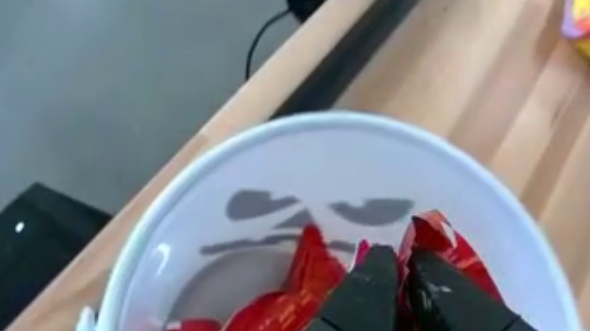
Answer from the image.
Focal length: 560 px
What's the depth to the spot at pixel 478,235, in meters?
I'd estimate 0.20 m.

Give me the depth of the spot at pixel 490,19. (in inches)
Depth: 15 in.

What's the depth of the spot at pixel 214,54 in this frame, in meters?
1.31 m.

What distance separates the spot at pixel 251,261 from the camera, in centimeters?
Approximately 25 cm.

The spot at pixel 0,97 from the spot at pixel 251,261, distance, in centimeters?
I get 108 cm.

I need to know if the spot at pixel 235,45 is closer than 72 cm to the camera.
nope

